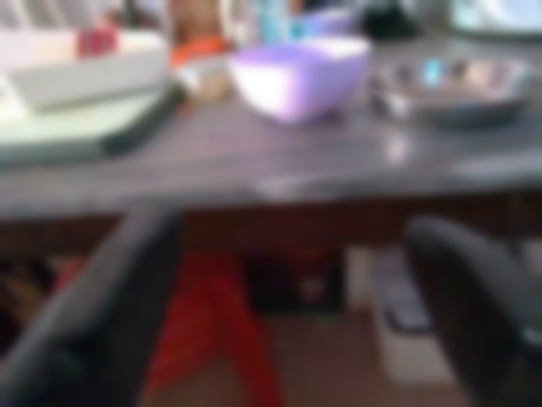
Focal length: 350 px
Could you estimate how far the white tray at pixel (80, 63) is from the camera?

418 millimeters

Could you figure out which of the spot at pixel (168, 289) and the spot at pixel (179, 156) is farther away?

the spot at pixel (179, 156)

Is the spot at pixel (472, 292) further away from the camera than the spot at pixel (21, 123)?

no

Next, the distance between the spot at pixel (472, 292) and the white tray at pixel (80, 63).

485 millimeters

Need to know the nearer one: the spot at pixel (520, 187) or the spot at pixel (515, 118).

the spot at pixel (520, 187)

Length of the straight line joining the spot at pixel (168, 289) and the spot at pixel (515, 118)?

330 millimeters

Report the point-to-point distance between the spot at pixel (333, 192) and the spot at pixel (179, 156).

146 millimeters

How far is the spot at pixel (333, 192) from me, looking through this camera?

249 millimeters

